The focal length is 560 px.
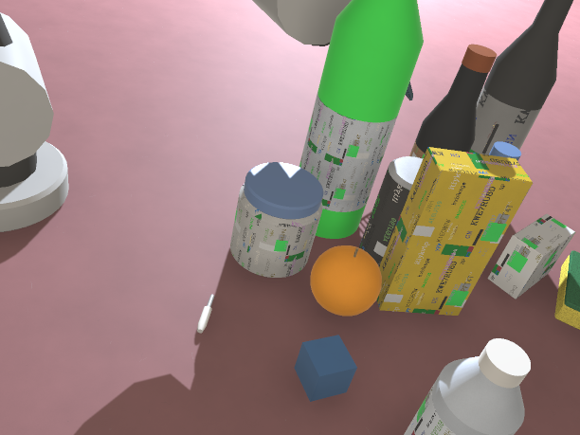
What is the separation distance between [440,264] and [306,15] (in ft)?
0.92

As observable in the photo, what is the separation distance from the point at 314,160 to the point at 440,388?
293 mm

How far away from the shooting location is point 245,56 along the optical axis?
39.92 inches

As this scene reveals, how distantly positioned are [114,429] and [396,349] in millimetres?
265

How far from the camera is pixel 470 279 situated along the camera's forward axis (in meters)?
0.56

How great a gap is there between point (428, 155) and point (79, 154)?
0.42m

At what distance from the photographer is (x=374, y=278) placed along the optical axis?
1.744 ft

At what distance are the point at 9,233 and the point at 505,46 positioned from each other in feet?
4.03

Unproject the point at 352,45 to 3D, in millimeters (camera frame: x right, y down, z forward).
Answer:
(58, -159, 523)

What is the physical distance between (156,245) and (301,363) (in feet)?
0.67

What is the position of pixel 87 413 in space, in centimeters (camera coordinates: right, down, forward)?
(-15.4, 14.9, 42.9)

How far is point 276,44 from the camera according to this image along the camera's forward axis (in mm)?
1089

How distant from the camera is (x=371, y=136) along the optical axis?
573 mm

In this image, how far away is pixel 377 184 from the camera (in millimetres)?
767

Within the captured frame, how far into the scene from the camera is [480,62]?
0.56 meters

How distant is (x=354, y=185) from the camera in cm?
60.9

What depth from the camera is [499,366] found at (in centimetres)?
35.7

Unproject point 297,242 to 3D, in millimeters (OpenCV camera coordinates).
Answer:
(7, 24, 553)
